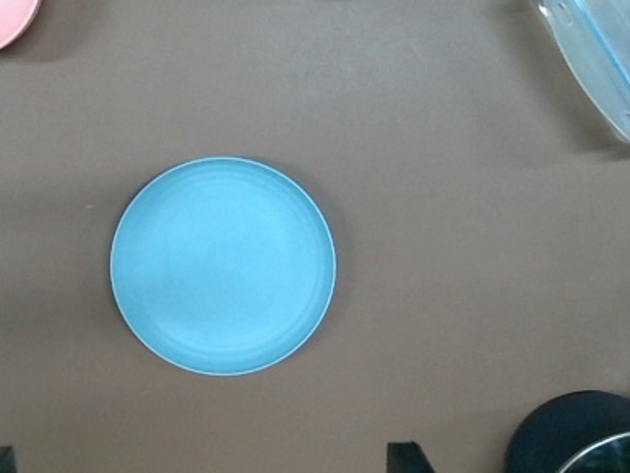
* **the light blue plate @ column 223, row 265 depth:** 57.8 cm
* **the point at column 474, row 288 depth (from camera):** 61.4 cm
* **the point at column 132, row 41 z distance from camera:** 53.5 cm
